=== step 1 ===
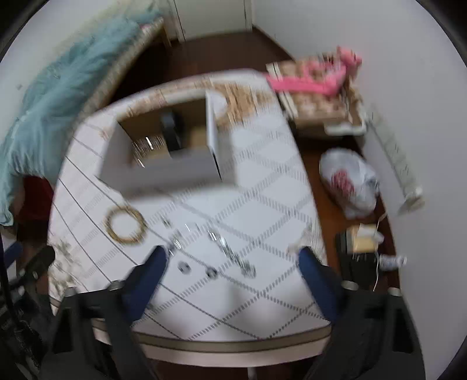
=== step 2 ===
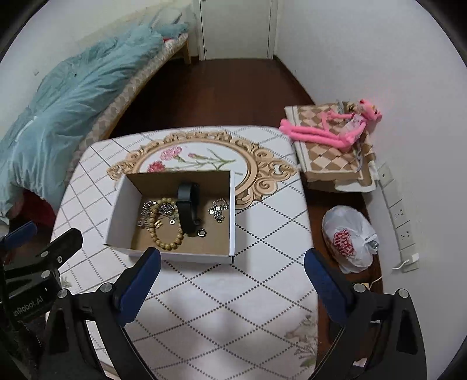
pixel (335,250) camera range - 57.6 cm
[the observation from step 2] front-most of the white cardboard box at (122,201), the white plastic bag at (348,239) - the white cardboard box
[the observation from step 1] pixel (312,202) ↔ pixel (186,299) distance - 21.9 cm
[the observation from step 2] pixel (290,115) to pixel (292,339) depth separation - 61.0 cm
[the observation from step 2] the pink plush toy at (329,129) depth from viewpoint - 72.6 cm
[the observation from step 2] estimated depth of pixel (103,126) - 49.0 cm
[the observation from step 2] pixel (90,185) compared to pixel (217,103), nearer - pixel (90,185)
